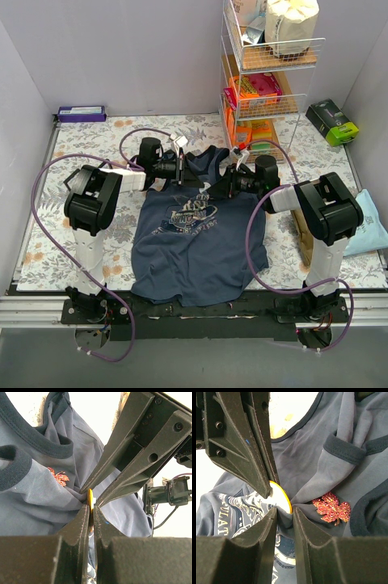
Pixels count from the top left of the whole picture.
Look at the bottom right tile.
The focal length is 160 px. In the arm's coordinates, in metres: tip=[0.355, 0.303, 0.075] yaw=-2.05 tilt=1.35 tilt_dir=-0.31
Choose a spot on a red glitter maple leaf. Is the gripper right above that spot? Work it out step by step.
Red glitter maple leaf: at (332, 508)
Going straight down, the gripper lands at: (284, 509)
Error right in the picture ≈ 0.035 m
Error up in the picture ≈ 0.002 m
Picture right, in the arm's axes = (cos(yaw), sin(yaw)) = (cos(-2.05), sin(-2.05)) = (-0.461, -0.887)
Picture up, in the arm's axes = (-sin(yaw), cos(yaw)) = (0.887, -0.461)
Move = error right · picture right + error up · picture up = 0.035 · (-0.461, -0.887) + 0.002 · (0.887, -0.461) = (-0.014, -0.032) m
Target = tip + move = (0.355, 0.303) + (-0.014, -0.032) = (0.341, 0.271) m
Length of the move = √((-0.014)² + (-0.032)²) = 0.035 m
Lined up (within 0.02 m)? 0.035 ≥ 0.02, so no
